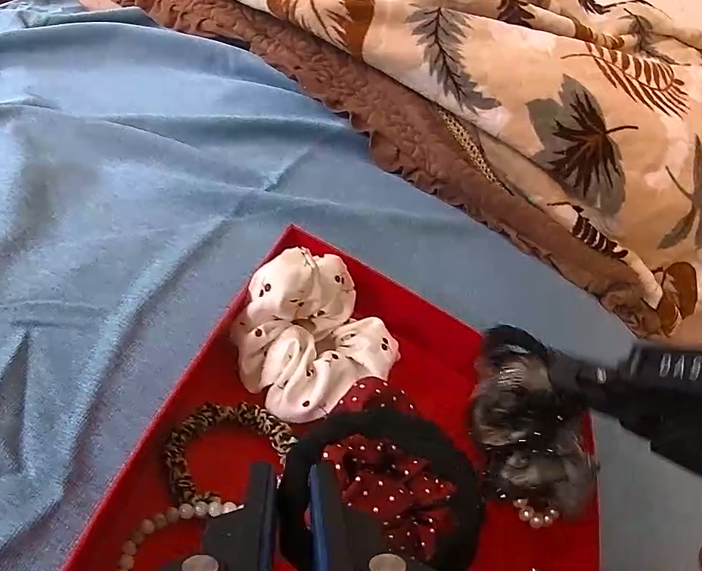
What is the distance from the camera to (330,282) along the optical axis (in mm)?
229

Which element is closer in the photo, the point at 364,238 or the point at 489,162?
the point at 364,238

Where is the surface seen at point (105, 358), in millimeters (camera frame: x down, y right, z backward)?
(31, -111, -188)

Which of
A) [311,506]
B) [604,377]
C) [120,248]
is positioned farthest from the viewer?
[120,248]

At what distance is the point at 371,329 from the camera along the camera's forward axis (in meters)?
0.234

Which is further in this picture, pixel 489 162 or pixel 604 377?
pixel 489 162

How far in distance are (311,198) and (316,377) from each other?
0.621ft

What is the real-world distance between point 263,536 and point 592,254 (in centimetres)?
50.4

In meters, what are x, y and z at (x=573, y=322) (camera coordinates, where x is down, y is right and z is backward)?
(0.031, 0.226, -0.432)

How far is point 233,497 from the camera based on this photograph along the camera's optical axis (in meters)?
0.169

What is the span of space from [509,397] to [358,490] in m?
0.104

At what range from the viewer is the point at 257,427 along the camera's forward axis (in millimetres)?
193

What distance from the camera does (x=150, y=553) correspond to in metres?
0.137

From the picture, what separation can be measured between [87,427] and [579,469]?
230 millimetres

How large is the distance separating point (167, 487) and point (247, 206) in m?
0.202

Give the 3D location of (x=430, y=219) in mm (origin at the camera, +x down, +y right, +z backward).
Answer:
(-61, 72, -419)

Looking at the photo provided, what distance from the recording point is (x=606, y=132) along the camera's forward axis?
0.398m

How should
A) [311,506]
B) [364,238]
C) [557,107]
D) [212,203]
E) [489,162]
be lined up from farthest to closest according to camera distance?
[489,162], [557,107], [364,238], [212,203], [311,506]

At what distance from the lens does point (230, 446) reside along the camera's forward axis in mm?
184

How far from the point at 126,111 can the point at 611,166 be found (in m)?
0.448

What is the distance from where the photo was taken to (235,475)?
0.578 feet

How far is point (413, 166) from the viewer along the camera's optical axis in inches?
18.69

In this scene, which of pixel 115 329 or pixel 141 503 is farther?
pixel 115 329
